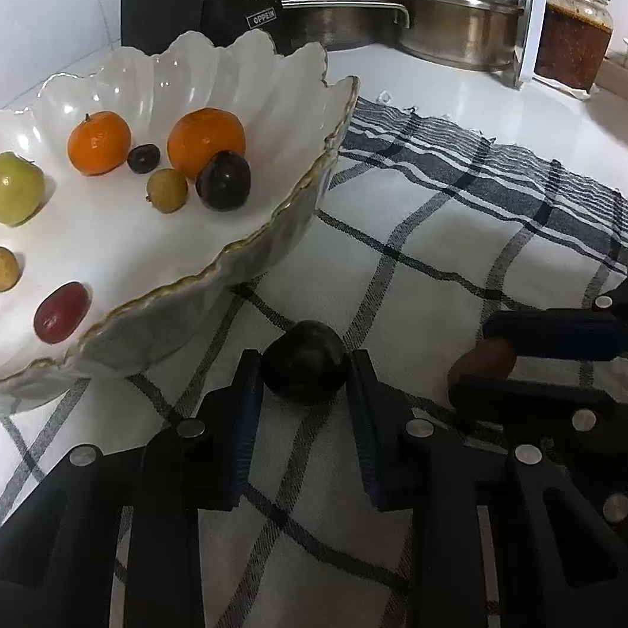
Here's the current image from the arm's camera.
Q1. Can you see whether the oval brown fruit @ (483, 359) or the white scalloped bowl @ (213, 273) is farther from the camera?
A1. The oval brown fruit.

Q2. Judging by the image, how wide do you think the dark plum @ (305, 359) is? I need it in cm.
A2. 2.8 centimeters.

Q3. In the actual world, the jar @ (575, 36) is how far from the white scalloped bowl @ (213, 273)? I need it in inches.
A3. 18.0 inches.

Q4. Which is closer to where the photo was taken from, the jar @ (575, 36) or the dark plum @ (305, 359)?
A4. The dark plum.

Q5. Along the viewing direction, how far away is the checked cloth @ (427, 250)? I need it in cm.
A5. 16.9 centimeters.

